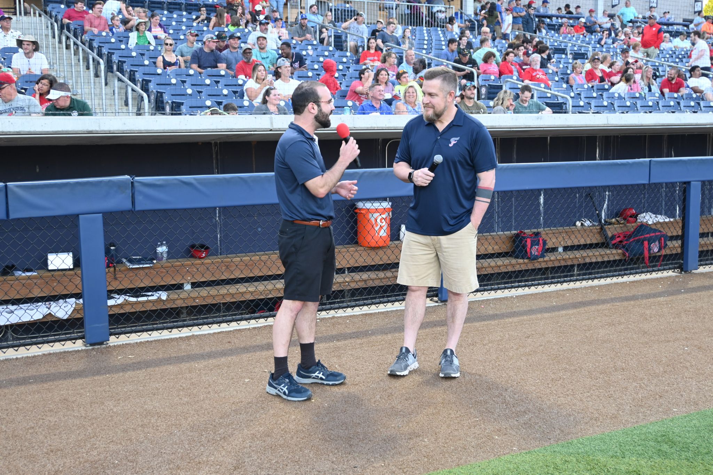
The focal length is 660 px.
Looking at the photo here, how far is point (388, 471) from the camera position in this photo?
285cm

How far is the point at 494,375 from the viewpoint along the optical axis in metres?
4.04

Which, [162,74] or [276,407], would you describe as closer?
[276,407]

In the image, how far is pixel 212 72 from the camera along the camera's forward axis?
369 inches

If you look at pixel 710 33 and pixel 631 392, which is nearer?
pixel 631 392

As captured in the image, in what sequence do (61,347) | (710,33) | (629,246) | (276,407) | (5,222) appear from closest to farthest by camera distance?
(276,407) < (61,347) < (5,222) < (629,246) < (710,33)

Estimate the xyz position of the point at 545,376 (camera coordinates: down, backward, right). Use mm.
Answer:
(838, -4012, 1138)

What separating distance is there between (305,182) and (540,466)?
5.86 ft

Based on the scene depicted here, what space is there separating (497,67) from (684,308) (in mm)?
7327

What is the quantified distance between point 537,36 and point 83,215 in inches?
584

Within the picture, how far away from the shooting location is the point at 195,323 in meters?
5.05

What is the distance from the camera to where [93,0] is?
39.3 ft

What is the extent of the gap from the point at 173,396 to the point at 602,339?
296cm

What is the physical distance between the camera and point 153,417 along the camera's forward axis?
3438 millimetres

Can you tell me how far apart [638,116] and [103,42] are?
24.9 feet

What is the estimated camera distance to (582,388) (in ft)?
12.5

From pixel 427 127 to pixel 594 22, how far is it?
2075 cm

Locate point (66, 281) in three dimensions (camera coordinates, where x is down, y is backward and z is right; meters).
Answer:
(0.39, -5.84, -2.55)

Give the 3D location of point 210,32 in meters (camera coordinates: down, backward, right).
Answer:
(-3.53, -11.44, -2.51)

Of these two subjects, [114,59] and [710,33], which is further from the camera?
[710,33]

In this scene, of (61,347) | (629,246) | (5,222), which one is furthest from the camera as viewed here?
(629,246)

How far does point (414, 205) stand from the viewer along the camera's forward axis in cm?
404

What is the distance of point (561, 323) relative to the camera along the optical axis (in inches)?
203
